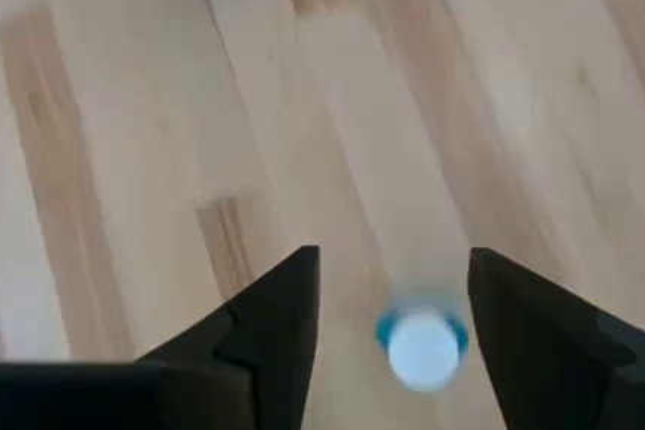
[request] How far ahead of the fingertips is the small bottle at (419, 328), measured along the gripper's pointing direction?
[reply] 37 millimeters
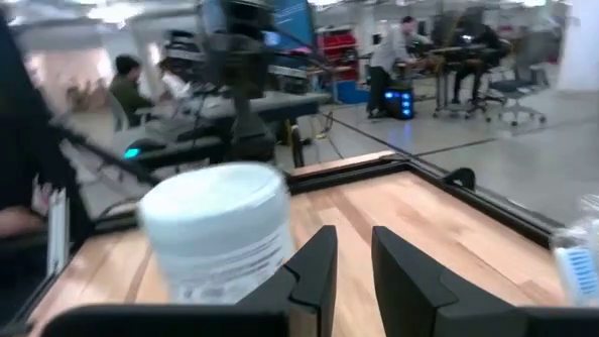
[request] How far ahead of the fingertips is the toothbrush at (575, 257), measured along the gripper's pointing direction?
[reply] 55 millimeters
